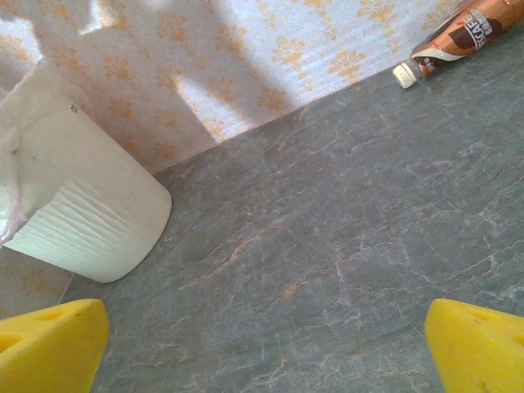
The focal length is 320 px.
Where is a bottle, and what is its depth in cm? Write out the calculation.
Pixel: (477, 22)
Edge pixels: (447, 19), (469, 54)
Apparent span = sqrt((469 - 447)^2 + (54 - 19)^2) = 41 px
Actual span ≈ 5.2 cm
Distance = focal length * actual span / apparent span = 320 * 5.2 / 41 = 40.6 cm
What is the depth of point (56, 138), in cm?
44.2
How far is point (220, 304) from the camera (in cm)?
40.4
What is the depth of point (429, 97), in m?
0.42
